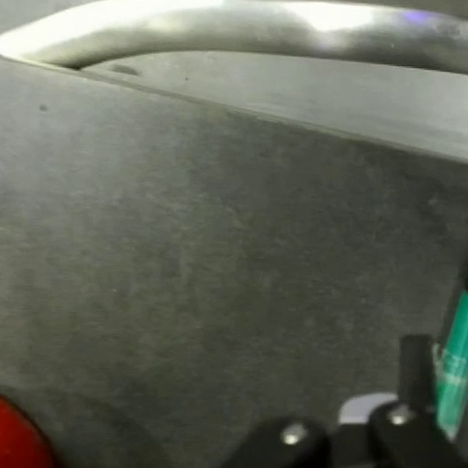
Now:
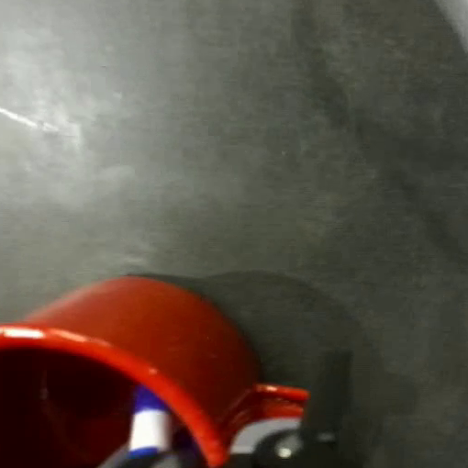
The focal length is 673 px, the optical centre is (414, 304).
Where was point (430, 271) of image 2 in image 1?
[242, 421]
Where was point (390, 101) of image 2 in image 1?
[222, 262]
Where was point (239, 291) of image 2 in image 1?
[54, 406]
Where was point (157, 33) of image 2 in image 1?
[4, 160]
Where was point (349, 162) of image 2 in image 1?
[175, 310]
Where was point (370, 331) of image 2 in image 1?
[176, 465]
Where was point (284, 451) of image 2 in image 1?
on the gripper
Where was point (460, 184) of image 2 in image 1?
[281, 349]
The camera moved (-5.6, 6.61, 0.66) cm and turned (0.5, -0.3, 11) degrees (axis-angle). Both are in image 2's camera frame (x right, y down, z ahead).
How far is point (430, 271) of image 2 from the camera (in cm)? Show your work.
In image 1: (242, 421)
Lens distortion: small
Without the rotation = (242, 421) rotated by (-0.5, 0.3, -11) degrees = (271, 457)
Disparity in y = 457 - 271 = 186 px
Pixels from centre = 457 - 304 = 153 px
Depth = (focal length · move down - pixels from centre · move ahead) / disparity = (673 · 6.61 - 153 · 0.66) / 186 = (4448.53 - 100.98) / 186 = 4347.55 / 186 = 23.4 cm
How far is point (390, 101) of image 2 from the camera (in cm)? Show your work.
In image 1: (222, 262)
Lens distortion: small
Without the rotation = (222, 262) rotated by (-0.5, 0.3, -11) degrees = (222, 305)
Disparity in y = 305 - 101 = 204 px
Pixels from centre = 305 - 304 = 1 px
Depth = (focal length · move down - pixels from centre · move ahead) / disparity = (673 · 6.61 - 1 · 0.66) / 204 = (4448.53 - 0.66) / 204 = 4447.87 / 204 = 21.8 cm
